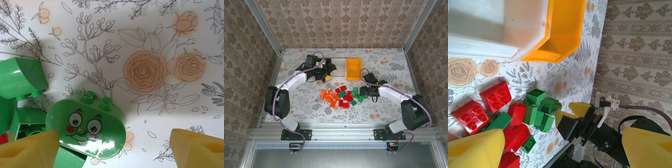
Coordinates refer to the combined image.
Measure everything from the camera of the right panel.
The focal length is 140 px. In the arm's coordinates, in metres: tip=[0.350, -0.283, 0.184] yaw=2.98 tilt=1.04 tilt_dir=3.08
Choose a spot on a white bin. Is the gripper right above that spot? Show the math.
White bin: pixel (500, 38)
Where the gripper would land: (451, 89)
Offset right in the picture ~ 0.082 m
Offset up in the picture ~ 0.058 m
Picture right, in the arm's axes = (cos(yaw), sin(yaw)) = (cos(2.98), sin(2.98)) = (-0.987, 0.161)
Picture up, in the arm's axes = (-sin(yaw), cos(yaw)) = (-0.161, -0.987)
Move = offset right * picture right + offset up * picture up = 0.082 * (-0.987, 0.161) + 0.058 * (-0.161, -0.987) = (-0.090, -0.044) m
Goal = tip + move = (0.350, -0.283) + (-0.090, -0.044) = (0.260, -0.327) m
Distance to move = sqrt((-0.090)**2 + (-0.044)**2) = 0.100 m
Lined up (within 0.02 m)? 0.100 >= 0.02, so no
